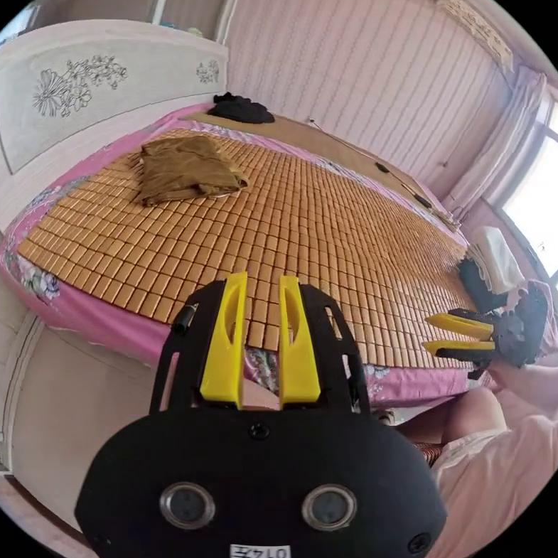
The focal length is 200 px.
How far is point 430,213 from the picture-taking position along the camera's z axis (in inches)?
44.12

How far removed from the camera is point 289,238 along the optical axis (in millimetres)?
447

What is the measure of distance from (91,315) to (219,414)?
33.9cm

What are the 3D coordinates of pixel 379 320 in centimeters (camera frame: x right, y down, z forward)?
(21.9, 9.1, 39.9)

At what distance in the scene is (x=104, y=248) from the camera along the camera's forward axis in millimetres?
283

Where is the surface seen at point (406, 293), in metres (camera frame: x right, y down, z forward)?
(0.349, 0.042, 0.487)

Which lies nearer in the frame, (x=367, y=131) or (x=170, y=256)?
(x=170, y=256)

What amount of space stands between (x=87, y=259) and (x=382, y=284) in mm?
647

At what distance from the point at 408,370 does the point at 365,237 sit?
394mm

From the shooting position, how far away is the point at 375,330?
379mm

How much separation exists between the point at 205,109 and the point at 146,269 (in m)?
1.419

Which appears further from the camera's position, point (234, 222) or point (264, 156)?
point (264, 156)

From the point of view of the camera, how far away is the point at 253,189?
53.1cm

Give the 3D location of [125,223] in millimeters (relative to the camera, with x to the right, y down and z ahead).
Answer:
(-317, -114, 328)

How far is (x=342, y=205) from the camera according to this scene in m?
0.653

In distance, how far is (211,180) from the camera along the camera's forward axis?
16.78 inches

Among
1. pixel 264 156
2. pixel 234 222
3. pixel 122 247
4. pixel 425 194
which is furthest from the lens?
pixel 425 194

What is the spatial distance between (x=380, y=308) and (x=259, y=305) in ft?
0.921

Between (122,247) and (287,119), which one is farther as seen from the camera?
(287,119)

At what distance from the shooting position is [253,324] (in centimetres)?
30.2

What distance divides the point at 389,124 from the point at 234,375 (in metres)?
2.272

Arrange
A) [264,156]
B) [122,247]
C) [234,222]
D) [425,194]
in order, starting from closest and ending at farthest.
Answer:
[122,247] → [234,222] → [264,156] → [425,194]

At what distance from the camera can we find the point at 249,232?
1.365 ft
